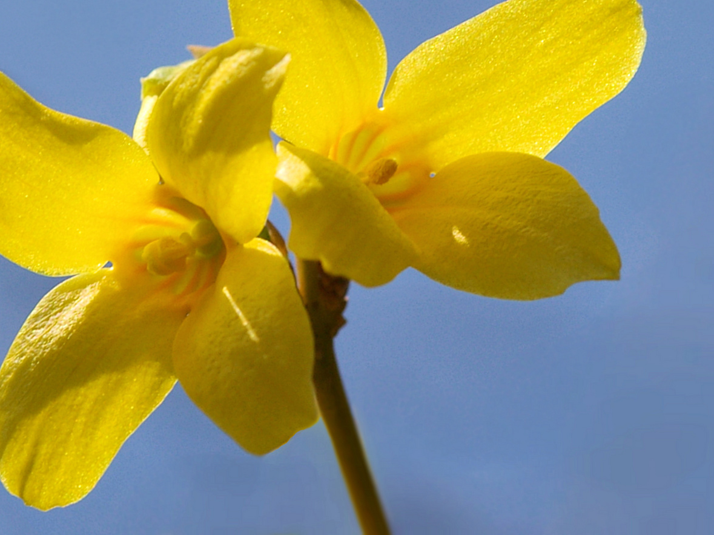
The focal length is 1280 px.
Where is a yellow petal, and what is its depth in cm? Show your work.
Pixel: (518, 71)
Opposite edges: (390, 120), (641, 20)
Span in pixels = sqrt((641 - 390)^2 + (120 - 20)^2) = 270 px
Real span: about 1.7 cm
Depth = focal length * real span / span in pixels = 1280 * 1.7 / 270 = 8.1 cm
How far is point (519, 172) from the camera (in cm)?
7.7
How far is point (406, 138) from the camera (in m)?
0.084
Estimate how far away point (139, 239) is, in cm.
8.2
